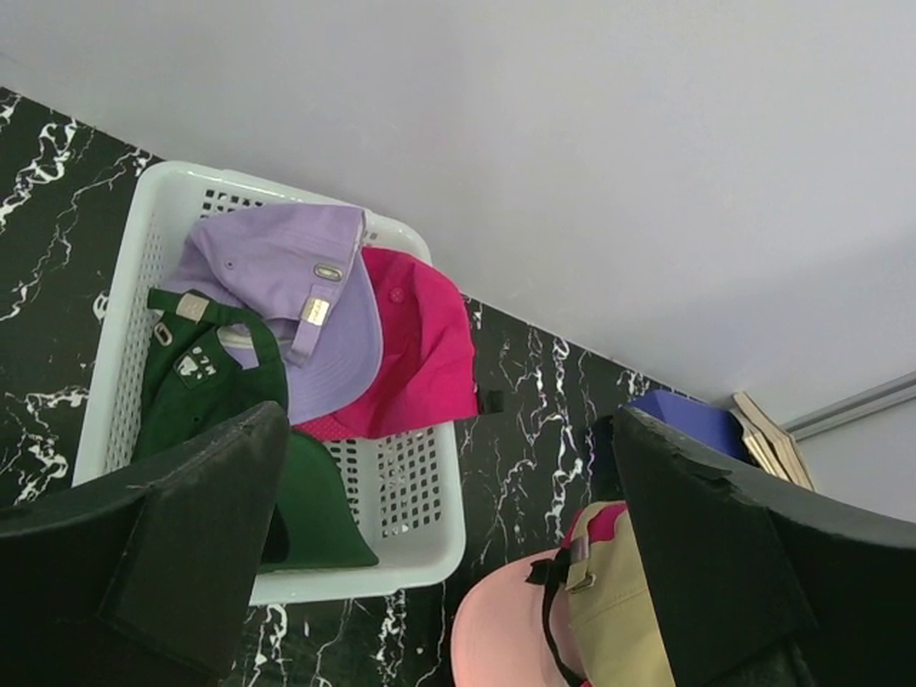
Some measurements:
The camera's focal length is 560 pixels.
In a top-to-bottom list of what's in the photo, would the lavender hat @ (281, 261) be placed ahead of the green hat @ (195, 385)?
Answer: yes
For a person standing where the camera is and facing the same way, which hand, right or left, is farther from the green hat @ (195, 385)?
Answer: right
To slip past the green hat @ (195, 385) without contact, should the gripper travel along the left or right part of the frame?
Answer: right
